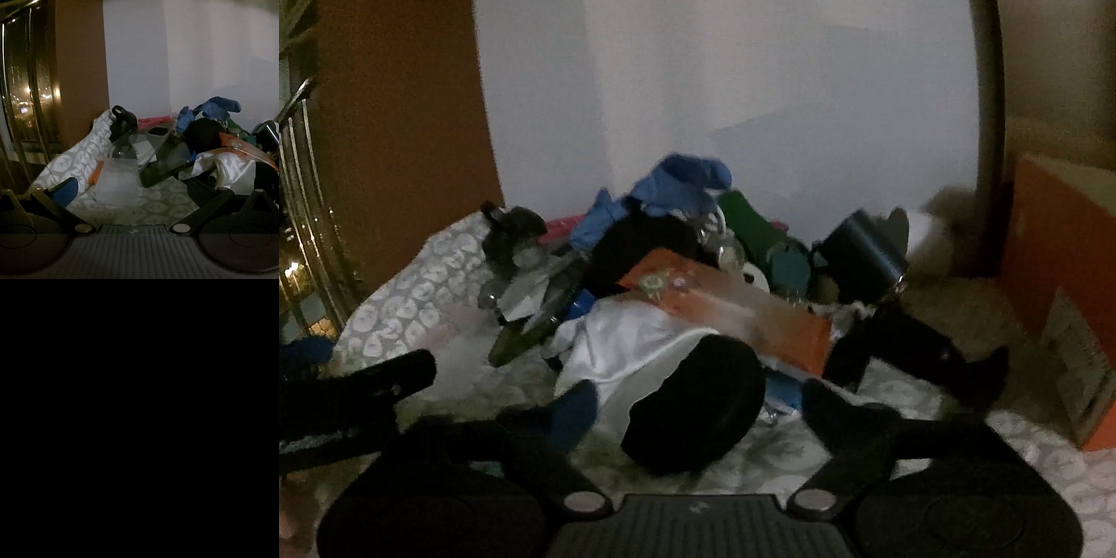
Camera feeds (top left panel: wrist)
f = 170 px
| the blue glove at 216,107/the brown pillar at 81,68 closer to camera | The brown pillar. |
| the patterned cloth at 150,203 or the white wall at 195,62 nearer camera | The patterned cloth. |
| sensor-to-white cloth at 231,168 distance | 18.8 centimetres. |
| the brown pillar at 81,68–the patterned cloth at 150,203 distance | 20.0 centimetres. |
| the surface at 219,115/the surface at 159,130 farther from lens | The surface at 159,130. |
| the frosted plastic bag at 117,181 distance to camera | 22.5 centimetres. |
| more distant: the surface at 231,85 or the surface at 188,10 | The surface at 231,85. |
